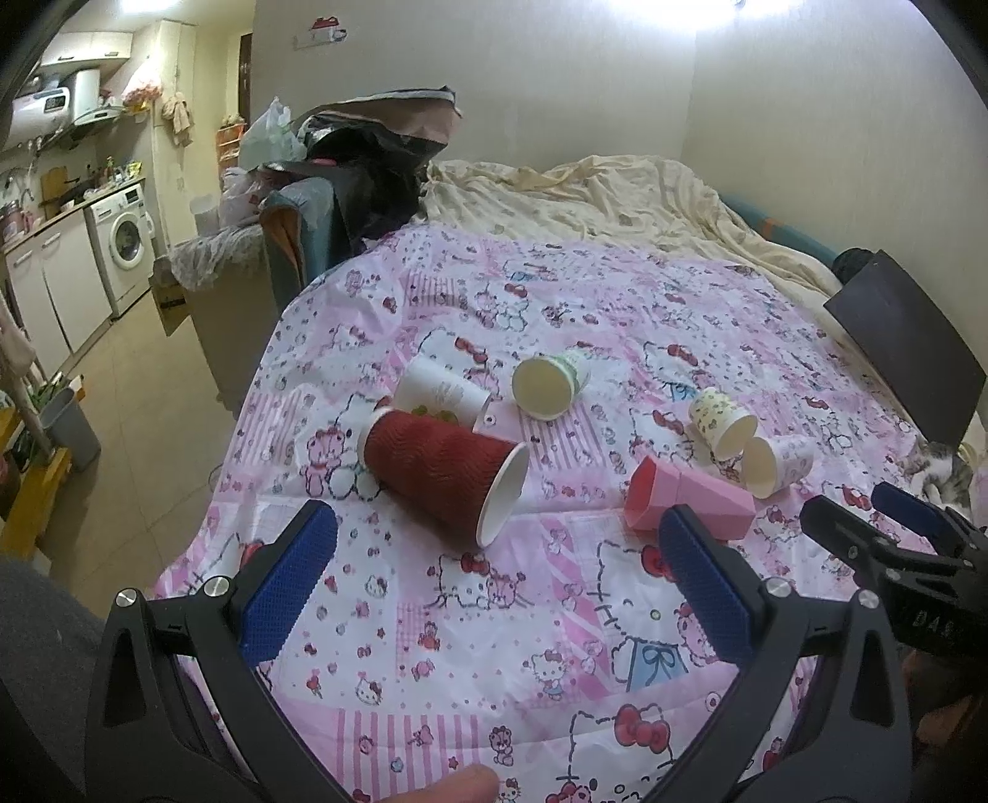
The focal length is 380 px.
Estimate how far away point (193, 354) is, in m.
1.373
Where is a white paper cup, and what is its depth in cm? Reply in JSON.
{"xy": [773, 464], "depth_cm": 31.4}
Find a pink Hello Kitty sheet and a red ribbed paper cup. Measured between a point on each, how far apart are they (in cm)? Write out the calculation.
Pink Hello Kitty sheet: pixel (550, 656), depth ≈ 21.1 cm
Red ribbed paper cup: pixel (464, 478), depth ≈ 25.9 cm
Gap across the image ≈ 13.2 cm
Depth gap = 25.9 − 21.1 = 4.8 cm
Total distance = √(gap across the image² + depth gap²) = √(13.2² + 4.8²) = 14.0 cm
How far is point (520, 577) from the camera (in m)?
0.272
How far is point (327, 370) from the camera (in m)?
0.412
